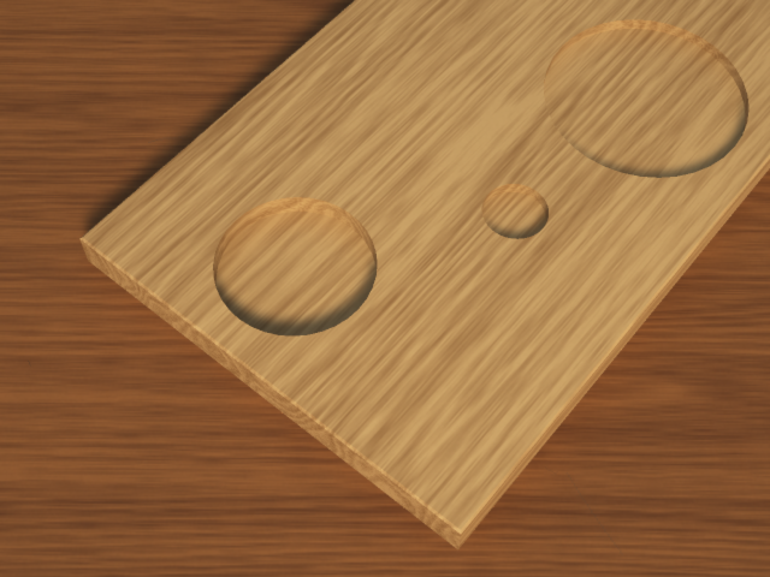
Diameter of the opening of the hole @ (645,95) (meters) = 0.047
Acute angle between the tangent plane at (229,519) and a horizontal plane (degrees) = 0
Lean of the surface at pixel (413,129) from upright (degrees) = 90
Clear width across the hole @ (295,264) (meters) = 0.034
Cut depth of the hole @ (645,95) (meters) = 0.003
